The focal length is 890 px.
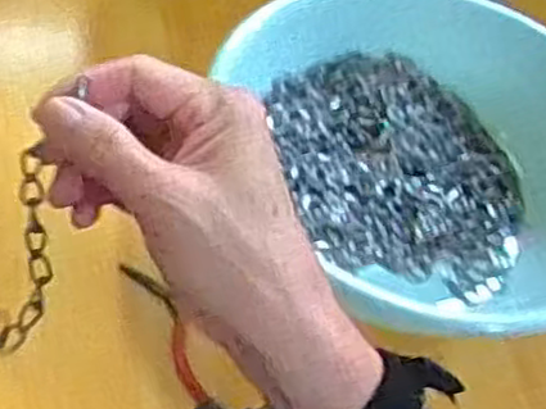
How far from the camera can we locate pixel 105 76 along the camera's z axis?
331mm

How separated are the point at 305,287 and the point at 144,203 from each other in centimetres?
6.1

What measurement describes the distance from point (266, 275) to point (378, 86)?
482mm

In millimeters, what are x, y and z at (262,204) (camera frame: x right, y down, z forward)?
(-5, 0, 316)

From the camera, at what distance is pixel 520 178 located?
754mm

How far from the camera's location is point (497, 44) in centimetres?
74.3

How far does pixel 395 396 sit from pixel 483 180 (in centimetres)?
44.2

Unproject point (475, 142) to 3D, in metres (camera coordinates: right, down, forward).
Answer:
(0.156, -0.052, 0.769)

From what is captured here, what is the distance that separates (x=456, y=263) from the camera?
27.89 inches

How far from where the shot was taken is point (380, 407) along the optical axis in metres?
0.335

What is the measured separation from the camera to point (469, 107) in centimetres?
77.1

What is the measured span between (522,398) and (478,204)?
0.148 m

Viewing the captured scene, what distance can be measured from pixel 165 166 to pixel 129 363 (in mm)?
322

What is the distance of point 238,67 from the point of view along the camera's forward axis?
2.219 feet

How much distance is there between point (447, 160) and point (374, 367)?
44.0 centimetres

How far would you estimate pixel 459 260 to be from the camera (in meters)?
0.711

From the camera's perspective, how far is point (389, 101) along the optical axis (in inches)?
30.03

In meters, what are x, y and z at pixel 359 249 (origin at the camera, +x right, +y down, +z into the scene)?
(0.059, 0.031, 0.693)
